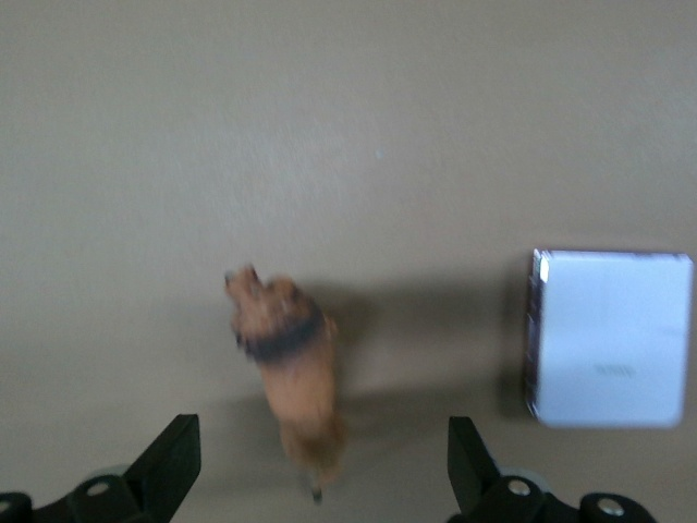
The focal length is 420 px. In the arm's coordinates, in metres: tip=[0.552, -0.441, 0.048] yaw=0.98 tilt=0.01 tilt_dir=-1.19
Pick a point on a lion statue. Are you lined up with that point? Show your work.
Lion statue: at (289, 376)
Spot straight below the gripper: (327, 409)
Error right in the image ≈ -0.014 m
Error up in the image ≈ 0.018 m
Image right, in the arm's axes = (cos(yaw), sin(yaw)) = (cos(0.98), sin(0.98)) = (0.557, 0.830)
Image up, in the arm's axes = (-sin(yaw), cos(yaw)) = (-0.830, 0.557)
Move = error right × image right + error up × image up = -0.014 × (0.557, 0.830) + 0.018 × (-0.830, 0.557) = (-0.023, -0.002) m
New position = tip + move = (0.552, -0.441) + (-0.023, -0.002) = (0.529, -0.443) m
Length of the move = √((-0.023)² + (-0.002)²) = 0.023 m
Lined up (within 0.02 m)? 0.023 ≥ 0.02, so no
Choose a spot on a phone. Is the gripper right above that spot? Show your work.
Phone: at (614, 337)
Spot straight below the gripper: (327, 409)
Error right in the image ≈ 0.141 m
Error up in the image ≈ 0.019 m
Image right, in the arm's axes = (cos(yaw), sin(yaw)) = (cos(0.98), sin(0.98)) = (0.557, 0.830)
Image up, in the arm's axes = (-sin(yaw), cos(yaw)) = (-0.830, 0.557)
Move = error right × image right + error up × image up = 0.141 × (0.557, 0.830) + 0.019 × (-0.830, 0.557) = (0.063, 0.128) m
New position = tip + move = (0.552, -0.441) + (0.063, 0.128) = (0.615, -0.313) m
Length of the move = √(0.063² + 0.128²) = 0.143 m
Lined up (within 0.02 m)? 0.143 ≥ 0.02, so no
